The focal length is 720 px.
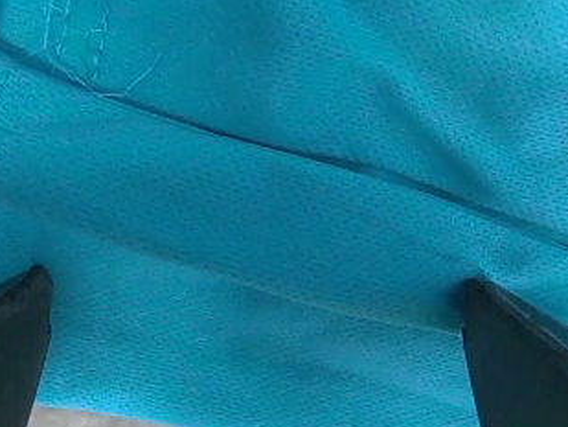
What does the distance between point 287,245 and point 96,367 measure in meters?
0.052

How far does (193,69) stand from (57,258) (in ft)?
0.161

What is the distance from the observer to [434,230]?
14.8 cm

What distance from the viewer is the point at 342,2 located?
5.19 inches

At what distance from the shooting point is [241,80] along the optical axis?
0.449 feet

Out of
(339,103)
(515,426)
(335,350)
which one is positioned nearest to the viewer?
(515,426)

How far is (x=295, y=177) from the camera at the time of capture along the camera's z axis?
0.143m

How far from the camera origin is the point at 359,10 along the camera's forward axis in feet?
0.434

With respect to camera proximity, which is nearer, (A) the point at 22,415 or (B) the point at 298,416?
(A) the point at 22,415

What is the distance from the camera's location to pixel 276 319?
15.8 centimetres

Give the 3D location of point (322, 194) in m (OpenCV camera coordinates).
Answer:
(0.008, -0.004, 0.145)

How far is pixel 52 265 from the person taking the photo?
150 millimetres

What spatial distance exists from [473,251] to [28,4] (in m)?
0.099

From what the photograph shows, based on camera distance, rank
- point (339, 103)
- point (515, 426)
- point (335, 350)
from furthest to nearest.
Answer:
point (335, 350) > point (339, 103) > point (515, 426)

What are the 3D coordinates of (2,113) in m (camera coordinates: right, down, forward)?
(-0.052, -0.019, 0.132)

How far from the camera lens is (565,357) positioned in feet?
0.328

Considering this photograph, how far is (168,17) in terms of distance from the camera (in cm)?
13.2

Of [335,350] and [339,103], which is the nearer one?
[339,103]

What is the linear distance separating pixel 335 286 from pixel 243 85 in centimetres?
4.6

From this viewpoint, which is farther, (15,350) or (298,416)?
(298,416)

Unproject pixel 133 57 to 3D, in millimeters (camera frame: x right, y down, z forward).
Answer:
(-28, -29, 134)

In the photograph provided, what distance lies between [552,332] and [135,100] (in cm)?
8.5

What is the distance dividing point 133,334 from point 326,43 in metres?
0.075
